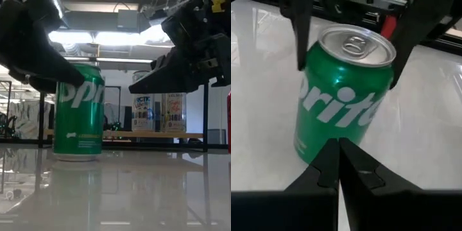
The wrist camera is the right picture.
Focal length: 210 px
Input: Can you measure the green can at (343, 96) to the spot at pixel (232, 104)?
Output: 6.8 inches.
Input: is the spot at pixel (331, 165) more distant from the lens than the spot at pixel (349, 45)
Output: No.
Input: What's the camera depth reading for the spot at pixel (260, 10)?
Output: 17.8 inches.
